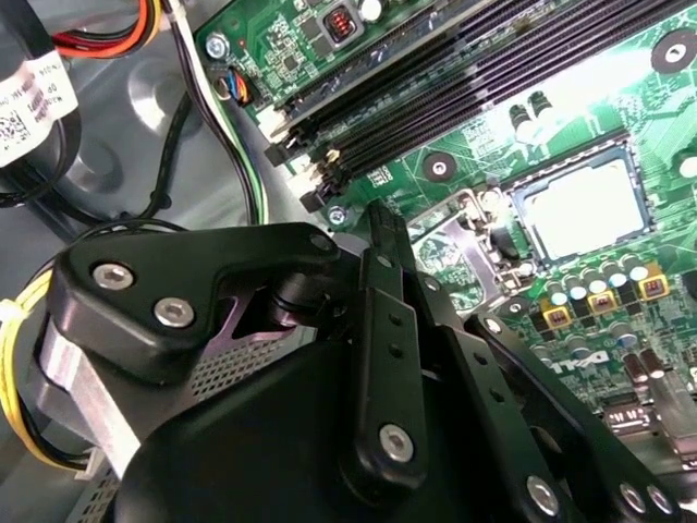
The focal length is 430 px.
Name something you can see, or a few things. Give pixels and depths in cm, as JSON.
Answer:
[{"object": "board", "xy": [457, 108], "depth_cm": 13.8}, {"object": "socket", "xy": [523, 213], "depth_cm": 15.8}, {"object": "cpu", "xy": [583, 208], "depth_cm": 15.1}]

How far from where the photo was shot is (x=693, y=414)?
18.2 cm

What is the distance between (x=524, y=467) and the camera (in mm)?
69

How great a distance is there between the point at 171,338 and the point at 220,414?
0.59 inches

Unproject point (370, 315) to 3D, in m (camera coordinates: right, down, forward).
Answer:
(0.005, 0.012, 0.090)

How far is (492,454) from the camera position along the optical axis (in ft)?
0.23

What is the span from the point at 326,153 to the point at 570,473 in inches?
4.62

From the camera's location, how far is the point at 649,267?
0.544 feet

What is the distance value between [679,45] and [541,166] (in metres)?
0.05

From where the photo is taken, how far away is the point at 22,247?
18.5 centimetres

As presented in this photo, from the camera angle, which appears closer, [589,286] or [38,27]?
[38,27]

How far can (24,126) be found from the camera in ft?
0.28

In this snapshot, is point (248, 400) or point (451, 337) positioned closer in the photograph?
point (248, 400)

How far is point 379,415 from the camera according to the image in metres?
0.07

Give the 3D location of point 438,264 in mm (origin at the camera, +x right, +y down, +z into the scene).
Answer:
(38, 2, 183)

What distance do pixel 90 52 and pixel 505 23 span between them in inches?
4.60

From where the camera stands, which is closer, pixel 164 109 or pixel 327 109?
pixel 327 109

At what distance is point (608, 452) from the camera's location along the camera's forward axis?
88mm
